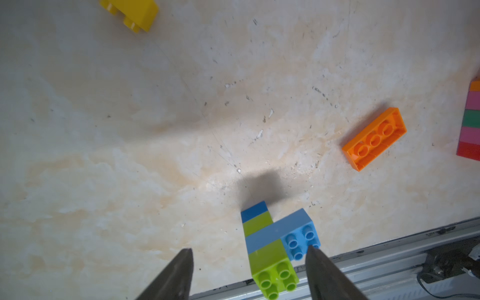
Prompt: If you trim the photo inward from its right edge, which gets cut off first, the yellow lego brick at x=140, y=10 or the orange brick at x=385, y=129?
Response: the orange brick

Prompt: If you widened the canvas to add room next to the orange brick at x=385, y=129 on the side away from the small square lime plastic brick at x=274, y=274, which edge would you extend, right or left?
Response: right

Prompt: If a radar at the camera scanned the scene, which of the orange brick at x=385, y=129 or the yellow lego brick at x=140, y=10 would give the longer echo delay?
Response: the orange brick

Prompt: If the picture were flipped upside down, would the orange brick at x=385, y=129 be below the small square lime plastic brick at x=274, y=274?
Response: yes

Prompt: In image pixel coordinates, with x growing rightward, does the small square lime plastic brick at x=274, y=274 have a smaller x value than the yellow lego brick at x=140, y=10?
Response: no

Prompt: A shout from the camera bounces off each object. Which of the orange brick at x=385, y=129 or the yellow lego brick at x=140, y=10 sends its echo back quicker?
Response: the yellow lego brick

